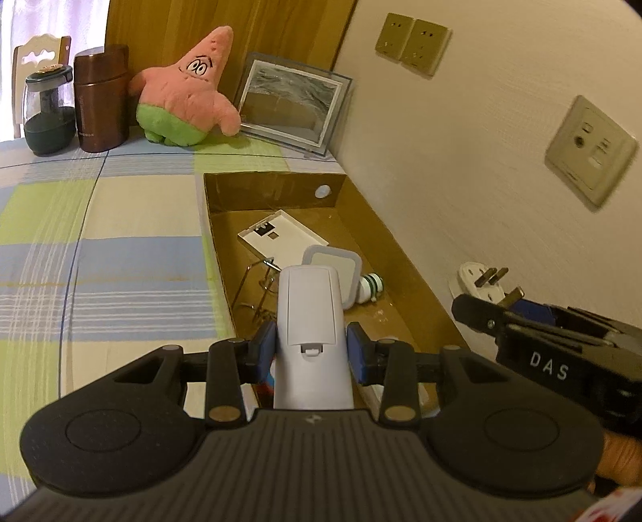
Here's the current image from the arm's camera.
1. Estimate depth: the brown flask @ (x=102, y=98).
It's about 37.8 cm away.
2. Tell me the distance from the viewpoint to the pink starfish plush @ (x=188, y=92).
Roughly 42.9 cm from the viewpoint.
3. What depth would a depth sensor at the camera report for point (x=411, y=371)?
8.0 cm or so.
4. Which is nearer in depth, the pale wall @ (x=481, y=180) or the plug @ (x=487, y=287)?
The plug is in front.
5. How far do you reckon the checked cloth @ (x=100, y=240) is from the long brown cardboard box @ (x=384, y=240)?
About 37.3 cm apart.
